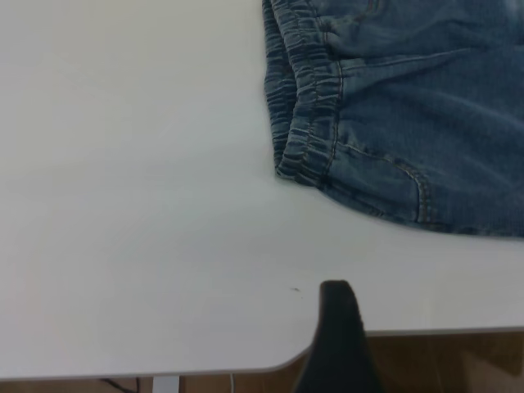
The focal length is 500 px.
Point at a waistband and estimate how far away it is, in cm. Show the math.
Pixel: (303, 83)
Endpoints: (266, 93), (341, 91)
Span in pixels = sqrt((341 - 266)^2 + (93 - 91)^2) = 75 px
Real span: about 6.7 cm
Depth = focal length * real span / span in pixels = 500 * 6.7 / 75 = 44.7 cm
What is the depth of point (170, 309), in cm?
38.0
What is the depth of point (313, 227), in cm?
41.4
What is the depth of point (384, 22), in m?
0.449
